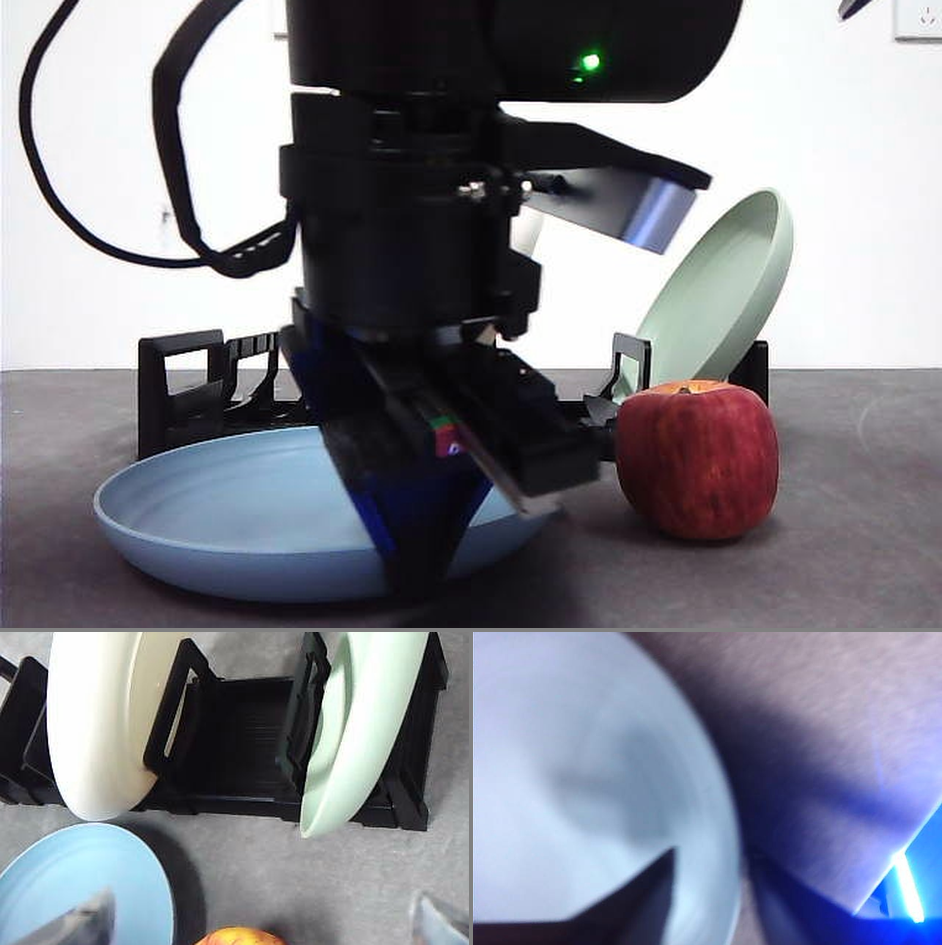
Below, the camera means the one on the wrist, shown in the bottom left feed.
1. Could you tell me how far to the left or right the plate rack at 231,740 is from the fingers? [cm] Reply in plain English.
Measured left/right from the fingertips, the plate rack at 231,740 sits 2.6 cm to the left.
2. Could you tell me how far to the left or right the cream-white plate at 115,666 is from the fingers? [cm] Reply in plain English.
Measured left/right from the fingertips, the cream-white plate at 115,666 sits 8.1 cm to the left.
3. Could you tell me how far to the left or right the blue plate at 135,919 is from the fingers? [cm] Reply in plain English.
Measured left/right from the fingertips, the blue plate at 135,919 sits 9.5 cm to the left.
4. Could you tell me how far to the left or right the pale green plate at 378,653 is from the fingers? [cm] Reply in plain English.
Measured left/right from the fingertips, the pale green plate at 378,653 sits 4.4 cm to the right.
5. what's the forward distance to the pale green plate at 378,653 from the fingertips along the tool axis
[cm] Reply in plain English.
The axial distance from the jaws to the pale green plate at 378,653 is 10.5 cm.
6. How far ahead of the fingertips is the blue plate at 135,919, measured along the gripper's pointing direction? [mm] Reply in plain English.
Moving straight along its axis, the tool tip reaches the level of the blue plate at 135,919 after 236 mm.
